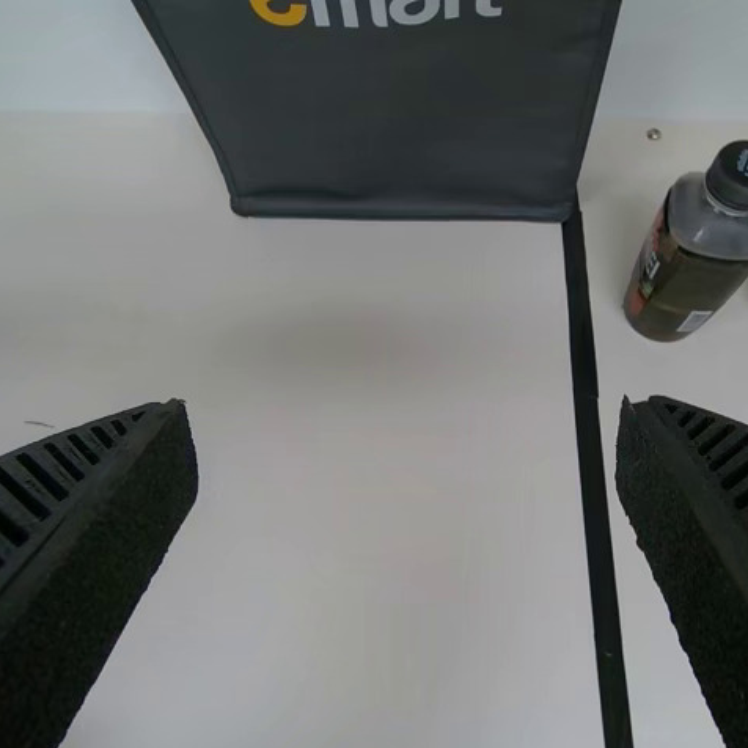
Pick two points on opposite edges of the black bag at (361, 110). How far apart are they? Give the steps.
Physical size ≈ 29.3 cm
Opposite edges: (194, 110), (593, 110)
Size in the image = 593 - 194 = 399 px
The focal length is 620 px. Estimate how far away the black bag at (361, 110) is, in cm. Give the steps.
Depth = focal length × physical size / size in the image = 620 × 29.3 / 399 = 45.5 cm
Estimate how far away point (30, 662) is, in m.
0.07
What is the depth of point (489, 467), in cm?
44.9
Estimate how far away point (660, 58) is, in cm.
55.2
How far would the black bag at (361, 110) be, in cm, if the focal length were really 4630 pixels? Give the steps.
Depth = focal length × physical size / size in the image = 4630 × 29.3 / 399 = 340.0 cm
